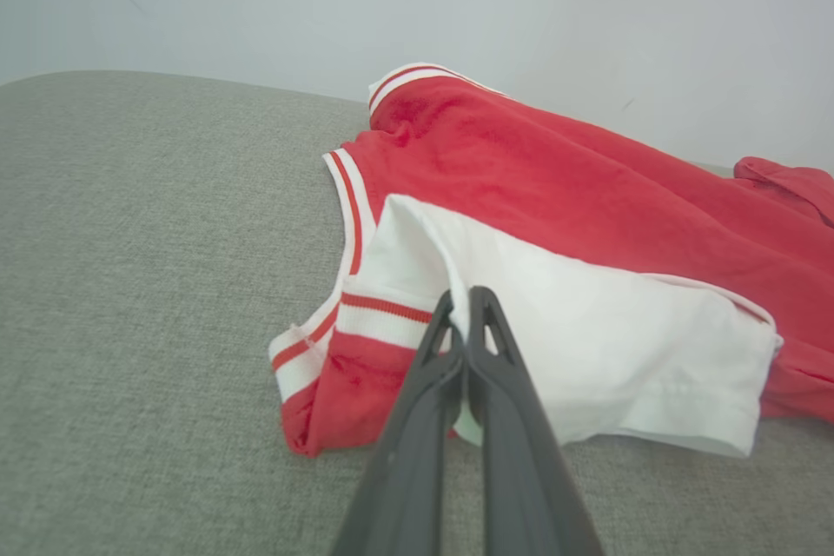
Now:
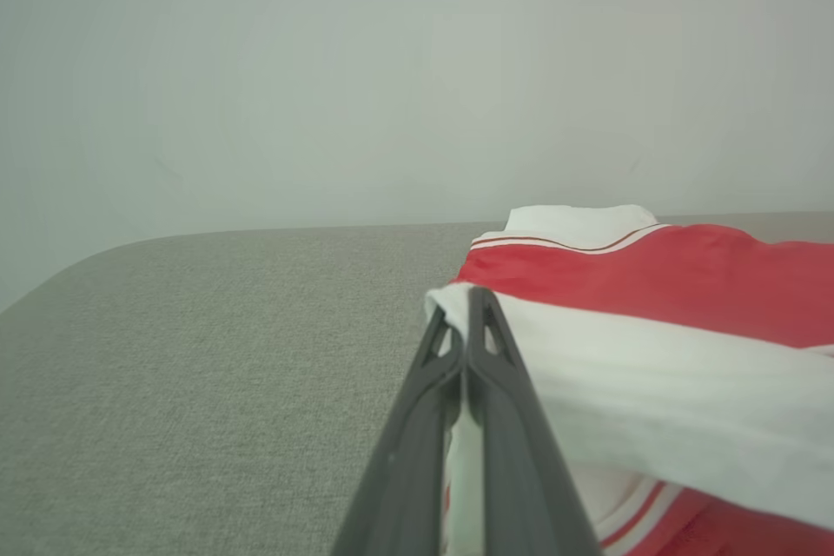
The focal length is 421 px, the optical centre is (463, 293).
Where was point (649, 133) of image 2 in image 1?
[649, 73]
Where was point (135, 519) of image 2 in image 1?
[79, 291]
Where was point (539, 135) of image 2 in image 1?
[543, 50]
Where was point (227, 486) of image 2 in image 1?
[181, 276]
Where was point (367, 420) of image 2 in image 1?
[334, 246]
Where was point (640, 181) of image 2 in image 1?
[630, 122]
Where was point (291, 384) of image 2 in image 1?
[258, 206]
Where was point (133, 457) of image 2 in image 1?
[81, 240]
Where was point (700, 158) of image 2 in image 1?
[692, 111]
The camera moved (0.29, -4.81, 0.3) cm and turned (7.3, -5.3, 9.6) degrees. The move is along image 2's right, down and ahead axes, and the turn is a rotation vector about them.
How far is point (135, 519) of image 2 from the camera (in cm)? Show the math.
Same point in image 1: (79, 291)
Lens distortion: too large to triangulate
Depth ≈ 16.2 cm
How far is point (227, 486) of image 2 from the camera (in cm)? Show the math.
Same point in image 1: (181, 276)
Lens distortion: small
Corrected for the turn = (181, 276) rotated by (-7.3, 5.3, -9.6) degrees = (237, 371)
Shift in y = 371 − 486 = -115 px
Pixels from centre = 371 − 293 = 78 px
Depth = (focal length × move down − pixels from centre × move ahead) ÷ shift = (421 × (-4.81) − 78 × 0.3) ÷ (-115) = (-2025.01 − 23.4) ÷ (-115) = -2048.41 ÷ (-115) = 17.8 cm
